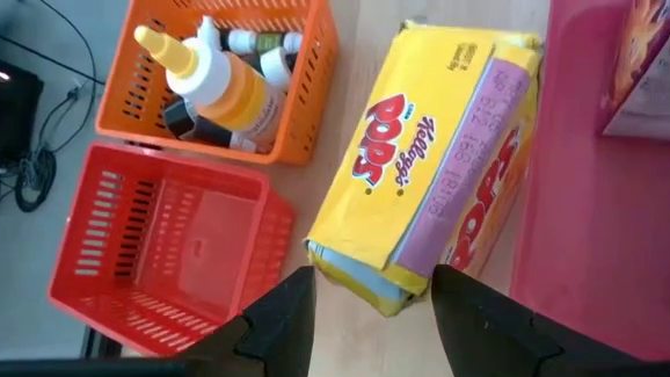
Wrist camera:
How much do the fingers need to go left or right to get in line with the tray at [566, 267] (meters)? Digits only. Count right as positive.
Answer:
0.102
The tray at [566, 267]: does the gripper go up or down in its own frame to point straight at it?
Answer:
down
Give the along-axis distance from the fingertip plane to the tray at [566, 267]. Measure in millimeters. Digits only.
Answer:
67
